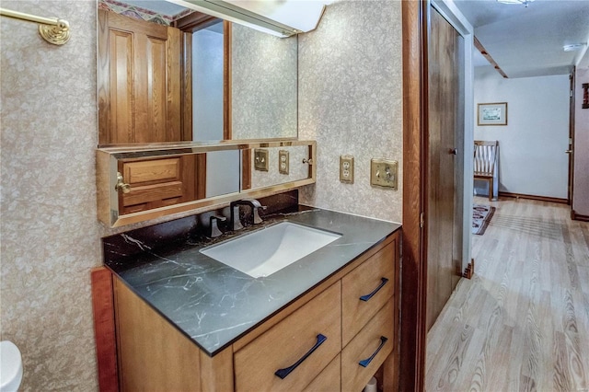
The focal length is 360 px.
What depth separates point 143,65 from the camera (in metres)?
1.13

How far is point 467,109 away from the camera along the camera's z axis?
2.73m

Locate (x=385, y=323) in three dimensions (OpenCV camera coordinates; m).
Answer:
(0.35, 0.50, 1.39)

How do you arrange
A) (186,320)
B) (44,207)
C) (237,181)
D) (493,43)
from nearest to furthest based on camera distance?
(186,320) < (44,207) < (237,181) < (493,43)

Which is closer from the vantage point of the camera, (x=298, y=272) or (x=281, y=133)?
(x=298, y=272)

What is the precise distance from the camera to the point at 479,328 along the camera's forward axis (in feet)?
7.29

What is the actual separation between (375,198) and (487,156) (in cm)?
559

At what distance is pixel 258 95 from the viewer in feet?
5.42

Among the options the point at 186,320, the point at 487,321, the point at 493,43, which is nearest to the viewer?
the point at 186,320

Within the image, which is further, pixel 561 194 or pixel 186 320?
pixel 561 194

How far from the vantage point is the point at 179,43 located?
1.23m

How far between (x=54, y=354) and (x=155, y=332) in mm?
359

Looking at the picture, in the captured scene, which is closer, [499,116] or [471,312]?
[471,312]

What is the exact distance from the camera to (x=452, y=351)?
2.00 metres

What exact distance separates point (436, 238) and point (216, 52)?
5.32 ft

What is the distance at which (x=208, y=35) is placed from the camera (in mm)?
1362

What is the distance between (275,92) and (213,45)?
1.24 ft

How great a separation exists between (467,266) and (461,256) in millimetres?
196

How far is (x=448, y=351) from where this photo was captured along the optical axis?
1998mm

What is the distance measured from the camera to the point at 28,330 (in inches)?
36.6

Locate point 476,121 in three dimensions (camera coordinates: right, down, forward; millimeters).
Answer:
(3289, -1340, 6453)

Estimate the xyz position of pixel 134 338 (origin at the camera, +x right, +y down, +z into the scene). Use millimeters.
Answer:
(-439, 391, 980)

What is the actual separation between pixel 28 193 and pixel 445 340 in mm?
2162
